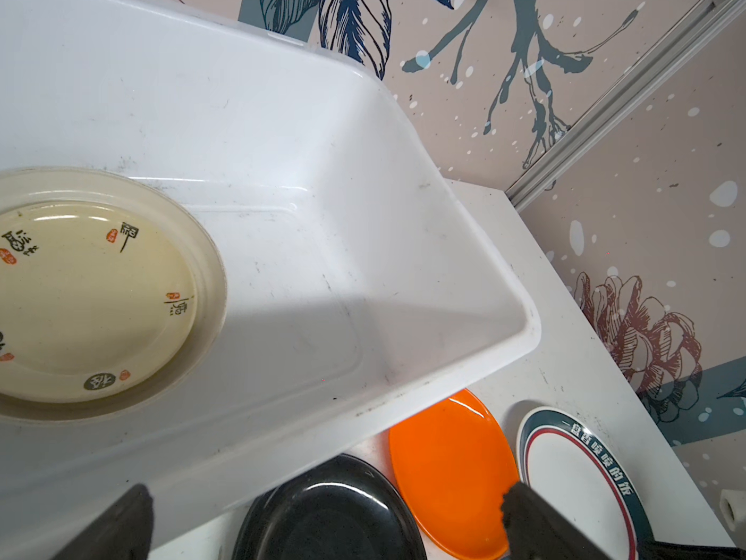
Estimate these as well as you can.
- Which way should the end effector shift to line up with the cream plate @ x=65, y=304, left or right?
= left
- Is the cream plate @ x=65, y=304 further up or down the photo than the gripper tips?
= up
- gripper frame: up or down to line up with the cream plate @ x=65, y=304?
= down
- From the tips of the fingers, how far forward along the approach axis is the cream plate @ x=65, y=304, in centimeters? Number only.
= 16.4
